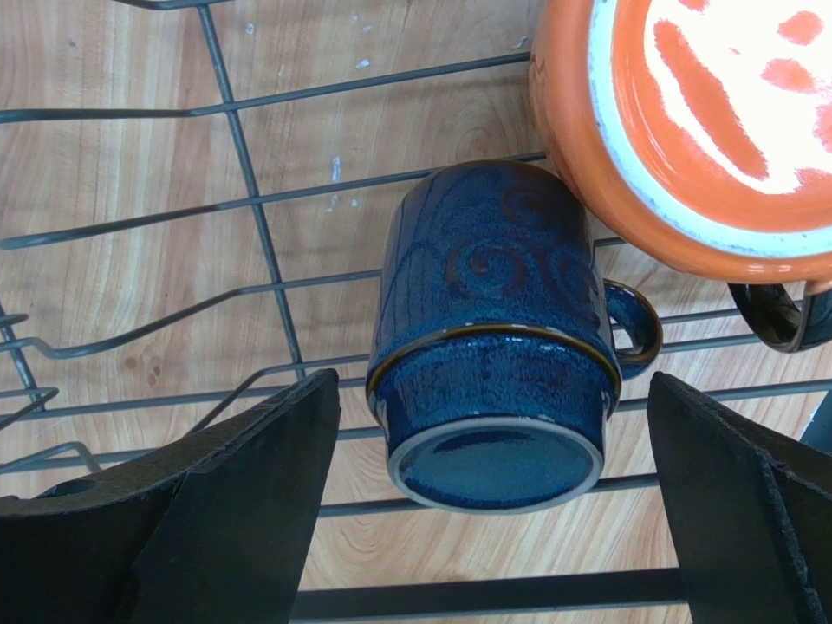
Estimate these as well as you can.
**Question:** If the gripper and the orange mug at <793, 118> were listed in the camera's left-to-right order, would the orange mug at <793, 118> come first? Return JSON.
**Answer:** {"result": "no"}

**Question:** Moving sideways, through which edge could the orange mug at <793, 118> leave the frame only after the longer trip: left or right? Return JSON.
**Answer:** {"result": "left"}

